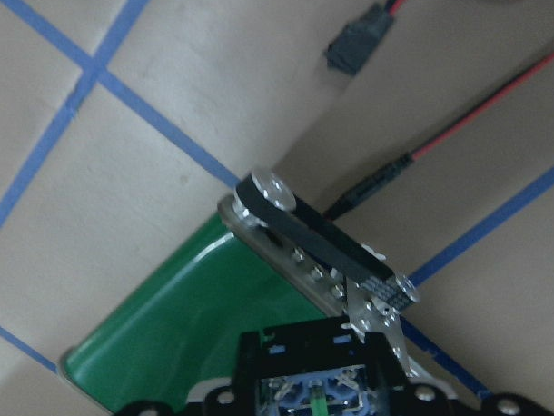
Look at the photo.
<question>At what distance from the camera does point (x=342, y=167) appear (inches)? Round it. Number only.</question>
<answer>10</answer>
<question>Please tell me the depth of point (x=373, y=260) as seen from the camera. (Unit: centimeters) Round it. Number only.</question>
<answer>24</answer>
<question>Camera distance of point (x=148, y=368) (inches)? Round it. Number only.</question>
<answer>9</answer>
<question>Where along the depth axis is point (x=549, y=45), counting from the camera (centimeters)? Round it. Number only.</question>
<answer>21</answer>
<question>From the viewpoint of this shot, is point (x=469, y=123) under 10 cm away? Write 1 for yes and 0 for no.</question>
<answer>0</answer>
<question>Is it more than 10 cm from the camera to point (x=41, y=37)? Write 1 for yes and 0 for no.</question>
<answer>1</answer>
